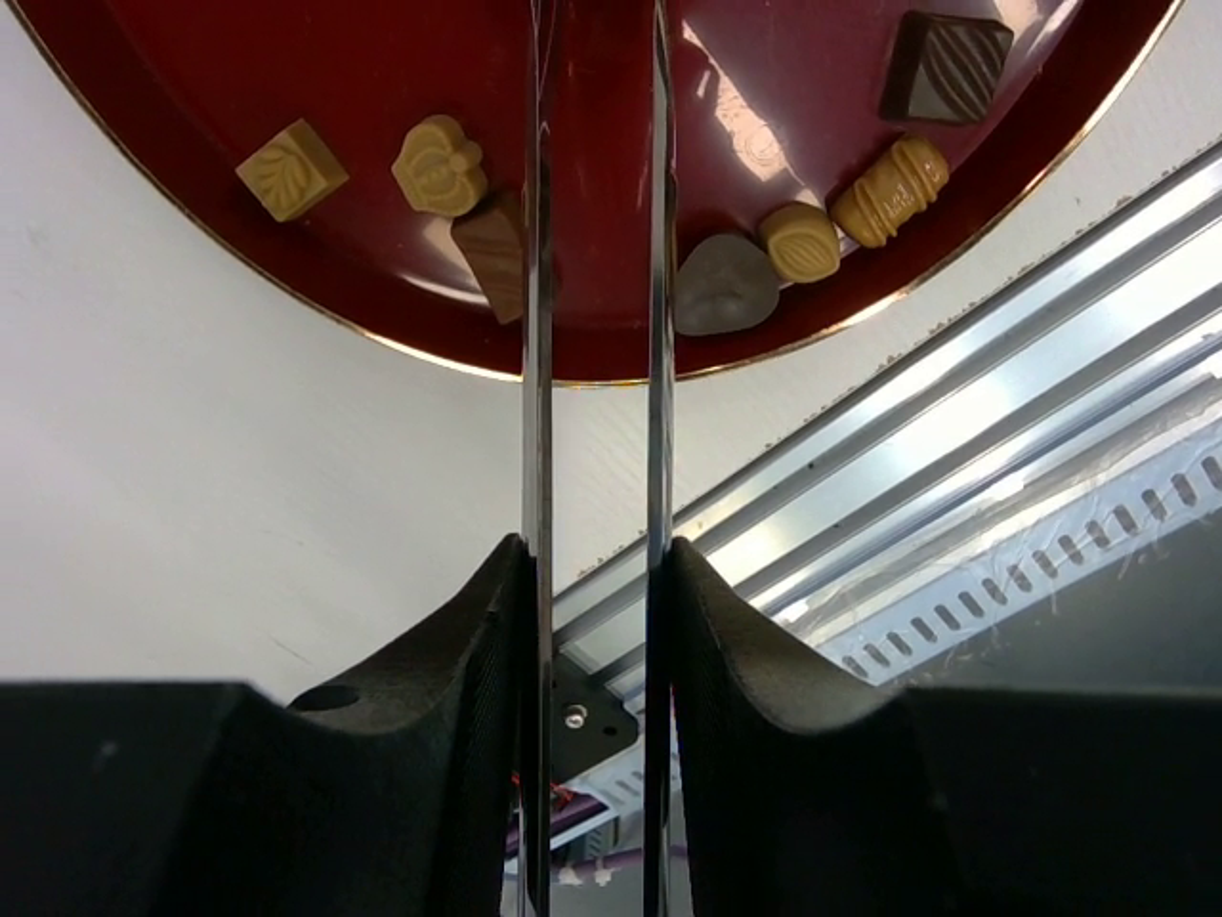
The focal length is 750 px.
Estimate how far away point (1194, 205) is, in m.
0.228
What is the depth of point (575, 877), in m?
0.410
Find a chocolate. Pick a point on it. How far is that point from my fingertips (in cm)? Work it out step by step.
Where the fingertips would meet: pixel (595, 554), depth ≈ 14.9 cm
Chocolate: pixel (948, 58), depth ≈ 19.3 cm
Ahead = object depth - fingertip depth = 19.3 - 14.9 = 4.4 cm
Right of the fingertips ≈ 9.1 cm
Down from the fingertips ≈ -12.3 cm
Straight-line distance = √(ahead² + right² + down²) = √(4.4² + 9.1² + (-12.3)²) = 15.9 cm
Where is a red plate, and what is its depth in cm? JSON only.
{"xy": [193, 85], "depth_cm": 21.3}
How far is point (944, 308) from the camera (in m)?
0.247
